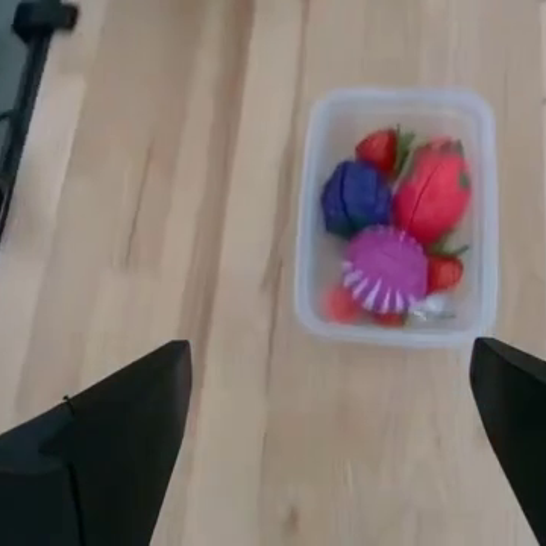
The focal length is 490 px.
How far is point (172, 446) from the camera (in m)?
0.093
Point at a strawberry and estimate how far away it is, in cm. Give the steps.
Position in the image: (382, 146)
Endpoints: (368, 135), (405, 159)
Size in the image = √((405 − 368)² + (159 − 135)²) = 44 px
Actual size ≈ 3.2 cm
Depth = focal length × actual size / size in the image = 490 × 3.2 / 44 = 35.6 cm
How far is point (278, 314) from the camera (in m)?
0.358
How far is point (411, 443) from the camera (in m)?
0.328
